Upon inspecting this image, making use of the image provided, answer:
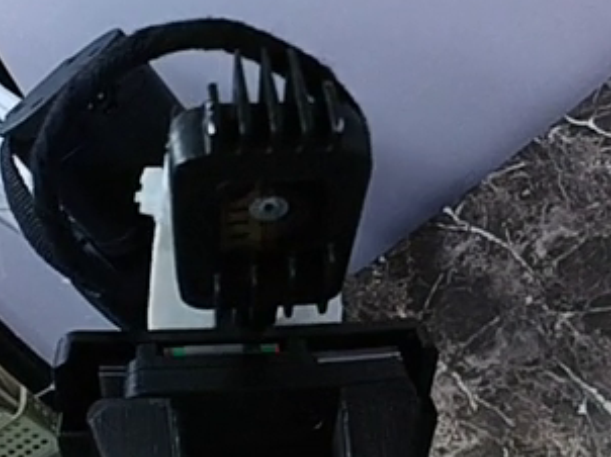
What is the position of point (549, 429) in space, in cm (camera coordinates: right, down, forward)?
(16.9, 14.2, 45.2)

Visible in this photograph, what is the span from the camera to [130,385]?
165mm

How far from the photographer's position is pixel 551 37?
70.2 cm

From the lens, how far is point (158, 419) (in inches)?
6.06

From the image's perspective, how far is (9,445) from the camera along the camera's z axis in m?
0.770

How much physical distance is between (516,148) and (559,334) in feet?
0.987

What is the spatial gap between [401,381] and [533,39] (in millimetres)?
621

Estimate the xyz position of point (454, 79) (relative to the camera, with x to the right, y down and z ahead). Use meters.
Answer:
(0.156, -0.152, 0.699)

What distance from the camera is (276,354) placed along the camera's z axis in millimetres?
176

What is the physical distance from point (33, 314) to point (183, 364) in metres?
0.627

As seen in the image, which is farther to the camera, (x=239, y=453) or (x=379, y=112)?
(x=379, y=112)

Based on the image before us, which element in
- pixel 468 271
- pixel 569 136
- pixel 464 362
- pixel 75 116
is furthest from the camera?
pixel 569 136

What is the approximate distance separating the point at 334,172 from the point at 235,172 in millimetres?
18

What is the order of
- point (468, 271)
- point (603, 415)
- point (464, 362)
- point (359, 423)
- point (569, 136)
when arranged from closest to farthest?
1. point (359, 423)
2. point (603, 415)
3. point (464, 362)
4. point (468, 271)
5. point (569, 136)

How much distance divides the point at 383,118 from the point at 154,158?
0.504 metres

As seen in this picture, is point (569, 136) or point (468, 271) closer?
point (468, 271)

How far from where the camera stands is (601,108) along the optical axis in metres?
0.663

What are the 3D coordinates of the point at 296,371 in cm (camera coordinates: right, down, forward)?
(-0.2, 3.6, 17.1)

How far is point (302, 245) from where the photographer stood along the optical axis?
144 millimetres

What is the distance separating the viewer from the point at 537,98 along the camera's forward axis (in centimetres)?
72.7

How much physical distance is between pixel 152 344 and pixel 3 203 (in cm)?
35.1

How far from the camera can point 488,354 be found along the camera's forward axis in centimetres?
53.7
